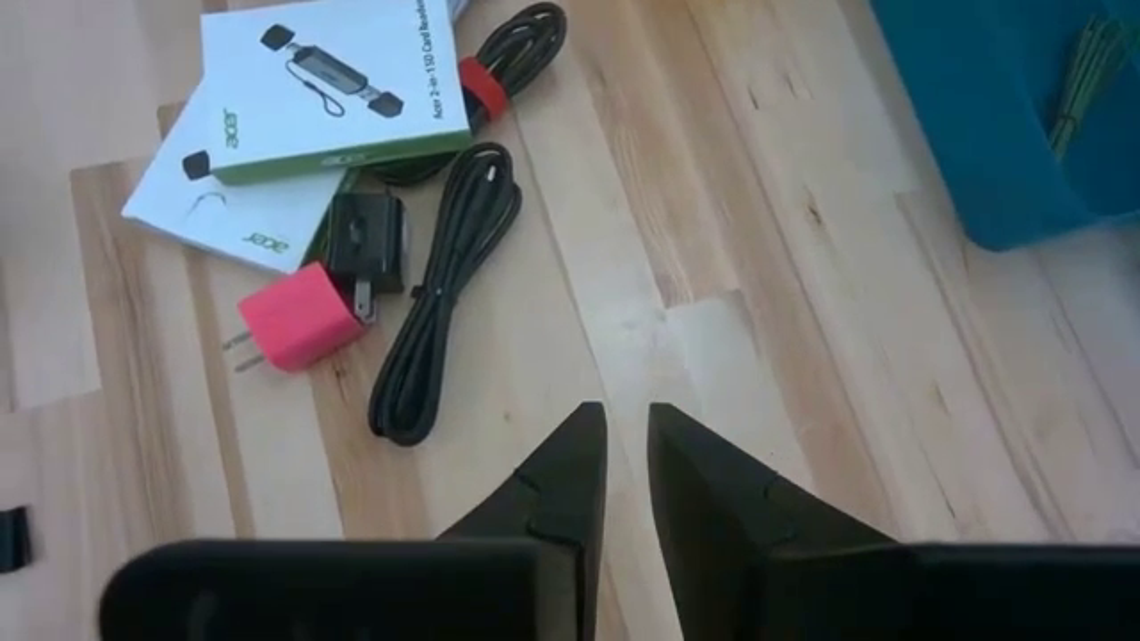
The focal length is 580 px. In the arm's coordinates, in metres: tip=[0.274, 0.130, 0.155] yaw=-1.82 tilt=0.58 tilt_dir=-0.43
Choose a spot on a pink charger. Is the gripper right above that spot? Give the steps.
Pink charger: at (300, 321)
Where the gripper would land: (553, 438)
Gap right in the image ~ -0.110 m
Gap up in the image ~ 0.048 m
Image right, in the arm's axes = (cos(yaw), sin(yaw)) = (cos(-1.82), sin(-1.82)) = (-0.247, -0.969)
Image up, in the arm's axes = (-sin(yaw), cos(yaw)) = (0.969, -0.247)
Move = gap right * image right + gap up * image up = -0.110 * (-0.247, -0.969) + 0.048 * (0.969, -0.247) = (0.074, 0.095) m
New position = tip + move = (0.274, 0.130) + (0.074, 0.095) = (0.348, 0.225) m
Distance to move = sqrt(0.074**2 + 0.095**2) = 0.120 m
Lined up (within 0.02 m)? 0.120 >= 0.02, so no
